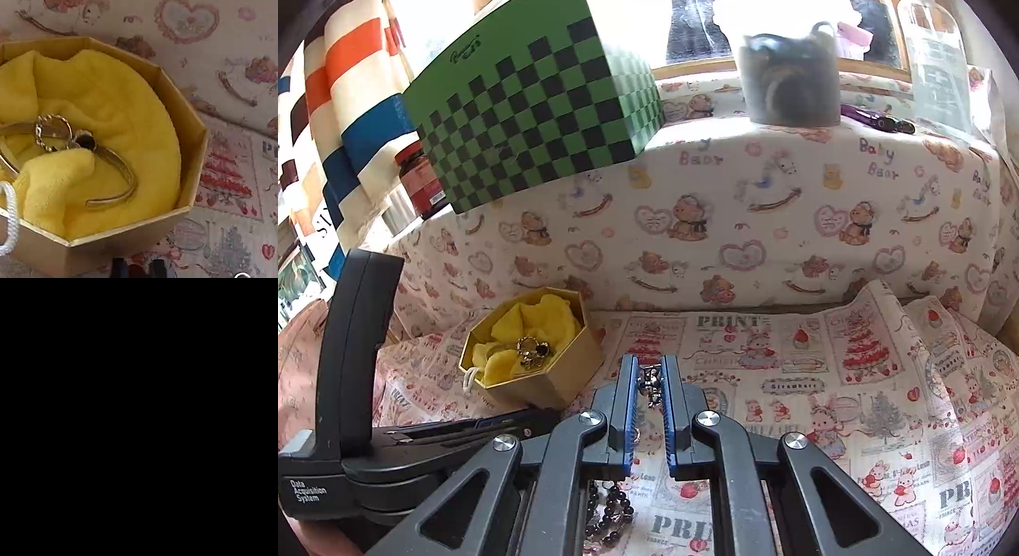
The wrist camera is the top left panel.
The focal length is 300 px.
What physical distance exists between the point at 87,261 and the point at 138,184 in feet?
0.139

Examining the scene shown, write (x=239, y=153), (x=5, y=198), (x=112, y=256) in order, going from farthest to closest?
(x=239, y=153) → (x=112, y=256) → (x=5, y=198)

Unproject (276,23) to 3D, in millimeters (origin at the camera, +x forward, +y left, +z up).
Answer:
(150, -79, 71)

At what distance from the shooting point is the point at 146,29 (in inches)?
6.63

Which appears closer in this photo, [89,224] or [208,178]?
[89,224]

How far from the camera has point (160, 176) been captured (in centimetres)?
13.2

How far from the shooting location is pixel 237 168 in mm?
191

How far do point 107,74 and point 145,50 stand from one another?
37 millimetres

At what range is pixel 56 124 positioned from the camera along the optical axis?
151 millimetres

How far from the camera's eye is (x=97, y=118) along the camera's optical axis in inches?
6.22

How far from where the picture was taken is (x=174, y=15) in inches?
6.26

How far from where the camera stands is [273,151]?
0.713 feet

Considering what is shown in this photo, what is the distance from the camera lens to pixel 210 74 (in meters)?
0.191

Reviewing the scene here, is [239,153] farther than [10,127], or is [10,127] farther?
[239,153]

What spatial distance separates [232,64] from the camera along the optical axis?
18.2 cm

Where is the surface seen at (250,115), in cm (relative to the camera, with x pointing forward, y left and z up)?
(21.5, -8.5, 2.1)

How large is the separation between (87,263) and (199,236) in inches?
2.71

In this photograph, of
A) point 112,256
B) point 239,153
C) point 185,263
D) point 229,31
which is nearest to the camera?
point 112,256

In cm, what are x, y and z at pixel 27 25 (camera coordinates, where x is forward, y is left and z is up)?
(16.6, 6.8, 7.4)

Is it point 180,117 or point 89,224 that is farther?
point 180,117

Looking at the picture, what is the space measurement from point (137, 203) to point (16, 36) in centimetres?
13.4

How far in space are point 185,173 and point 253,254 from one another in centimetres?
7.1

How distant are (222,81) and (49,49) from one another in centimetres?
11.3
